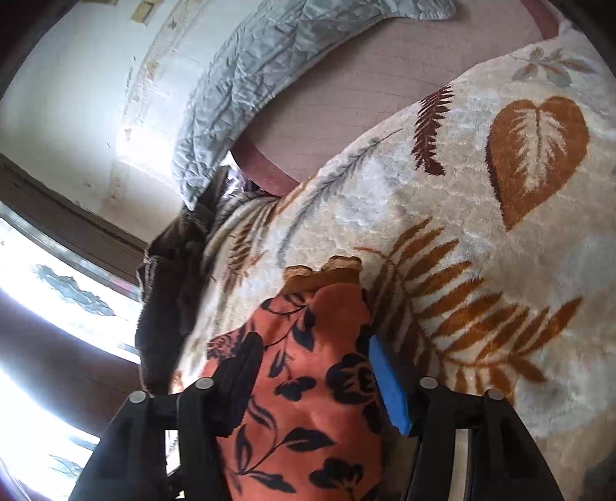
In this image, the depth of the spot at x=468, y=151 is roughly 17.4 centimetres.
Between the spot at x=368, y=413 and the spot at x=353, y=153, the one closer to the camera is the spot at x=368, y=413.
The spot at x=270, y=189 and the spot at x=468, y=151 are 41.4 centimetres apart.
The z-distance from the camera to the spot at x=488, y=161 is 15.3 centimetres.
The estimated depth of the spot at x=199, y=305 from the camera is 52.8 centimetres.
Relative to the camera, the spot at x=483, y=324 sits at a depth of 11.1 centimetres.
